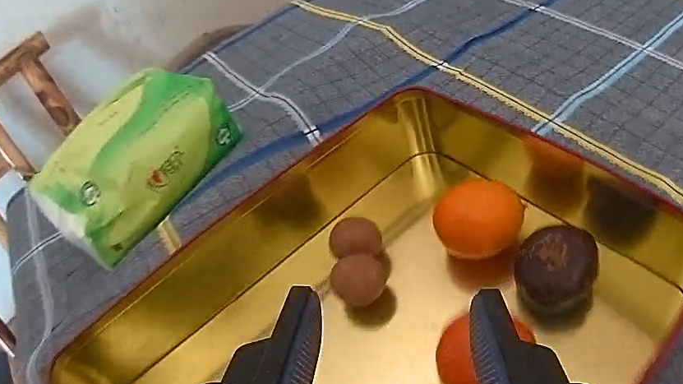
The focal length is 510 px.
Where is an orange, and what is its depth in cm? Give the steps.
Location: (478, 215)
Edge pixels: (441, 242), (516, 194)
Size in pixels = sqrt((516 - 441)**2 + (242 - 194)**2) = 89 px
Real size ~ 3.9 cm
Distance = focal length * real size / size in pixels = 510 * 3.9 / 89 = 22.3 cm
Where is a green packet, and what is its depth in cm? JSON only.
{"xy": [140, 151], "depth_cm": 28.5}
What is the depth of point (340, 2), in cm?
48.5
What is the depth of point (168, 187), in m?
0.30
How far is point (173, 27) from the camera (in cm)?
93.7
